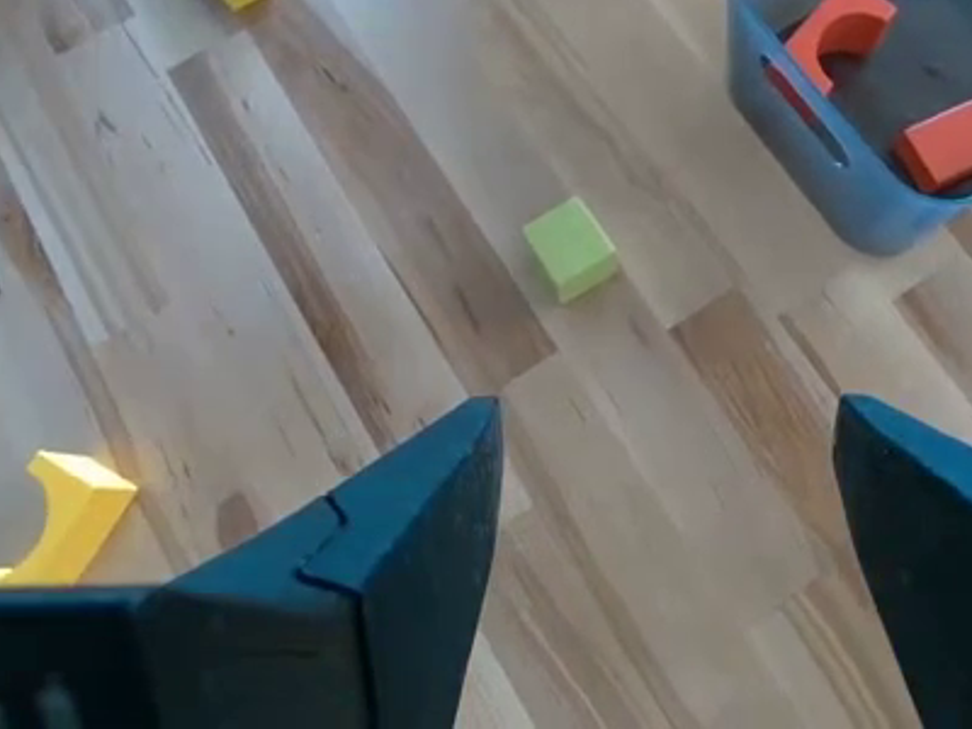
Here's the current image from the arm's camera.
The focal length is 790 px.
From the wrist camera's view, which side of the yellow arch-shaped block at <88, 496> faces away from the gripper: left or right?
left
In the camera's view, which way would the red block at <953, 147> need to slide to line up with the green cube at <569, 241>: right or left?
left
If this picture were rotated 180 degrees, would the yellow arch-shaped block at <88, 496> end up to the left or right of the green cube at <569, 241>?
right
